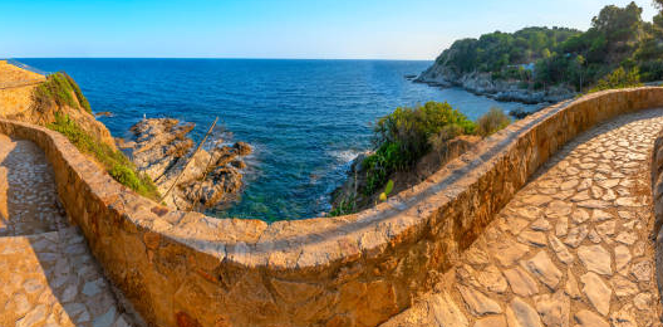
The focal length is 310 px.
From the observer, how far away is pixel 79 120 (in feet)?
61.3

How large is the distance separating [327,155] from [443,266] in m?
21.8

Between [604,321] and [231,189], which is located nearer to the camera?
[604,321]

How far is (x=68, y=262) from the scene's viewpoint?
3.36m

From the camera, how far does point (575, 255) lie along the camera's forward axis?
308 cm

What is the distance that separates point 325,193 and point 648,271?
15.4 m

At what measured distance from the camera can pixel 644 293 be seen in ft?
8.48

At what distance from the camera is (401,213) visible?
8.62 feet

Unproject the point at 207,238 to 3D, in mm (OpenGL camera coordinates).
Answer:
(-937, -564, -2281)

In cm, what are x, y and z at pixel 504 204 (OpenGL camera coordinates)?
(216, -52, -397)

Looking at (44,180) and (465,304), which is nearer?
(465,304)

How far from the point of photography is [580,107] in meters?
6.42

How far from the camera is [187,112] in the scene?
129 feet

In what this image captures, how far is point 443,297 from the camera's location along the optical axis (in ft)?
8.71

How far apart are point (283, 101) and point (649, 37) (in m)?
46.7

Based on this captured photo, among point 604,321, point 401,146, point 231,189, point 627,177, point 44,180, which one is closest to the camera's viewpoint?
point 604,321

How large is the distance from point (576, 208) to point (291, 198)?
47.6ft

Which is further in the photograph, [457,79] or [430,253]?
[457,79]

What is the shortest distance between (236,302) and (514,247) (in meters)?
2.79

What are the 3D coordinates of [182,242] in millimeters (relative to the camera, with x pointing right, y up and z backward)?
(-1098, -578, -2216)

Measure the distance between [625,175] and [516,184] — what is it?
1667 mm

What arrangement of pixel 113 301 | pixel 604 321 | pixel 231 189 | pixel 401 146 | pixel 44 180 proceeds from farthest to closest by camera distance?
1. pixel 231 189
2. pixel 401 146
3. pixel 44 180
4. pixel 113 301
5. pixel 604 321

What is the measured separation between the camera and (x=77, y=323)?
266 centimetres
